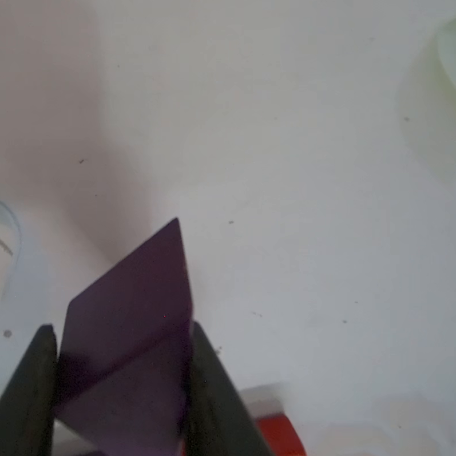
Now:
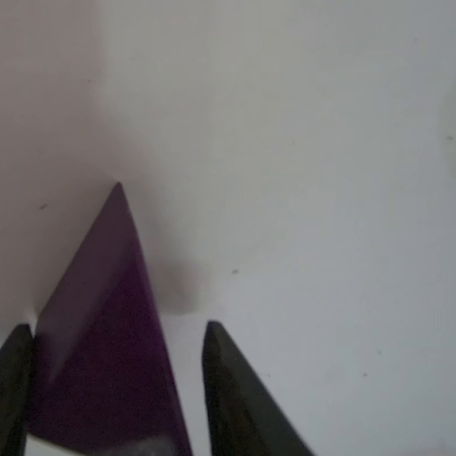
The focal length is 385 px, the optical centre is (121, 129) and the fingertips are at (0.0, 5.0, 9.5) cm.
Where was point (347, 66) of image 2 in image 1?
[316, 59]
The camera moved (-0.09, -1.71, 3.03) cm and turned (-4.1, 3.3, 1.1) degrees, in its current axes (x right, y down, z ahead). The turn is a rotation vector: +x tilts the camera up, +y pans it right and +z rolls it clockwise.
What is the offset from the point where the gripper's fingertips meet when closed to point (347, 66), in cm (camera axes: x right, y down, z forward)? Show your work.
Match in image 1: (316, 59)
Lens distortion: small
With the camera's turn undone = (316, 59) rotated by (4.1, -3.3, -1.1) degrees = (290, 29)
Disparity in x = 290 - 347 = -57 px
Pixels from centre = 290 - 121 = 169 px
Depth = (focal length * move right - pixels from centre * move ahead) / disparity = (385 * (-0.09) - 169 * 3.03) / (-57) = (-34.65 - 512.07) / (-57) = -546.72 / (-57) = 9.6 cm
Right of the camera = (x - centre x) * depth / focal length = (347 - 121) * 9.6 / 385 = 5.6 cm
Down from the camera = (y - centre y) * depth / focal length = (66 - 129) * 9.6 / 385 = -1.6 cm
Offset = (right, down, depth) - fingertips = (5.6, -1.6, 9.6) - (0.0, 5.0, 9.5) = (5.6, -6.6, 0.1) cm
Between the fingers? no
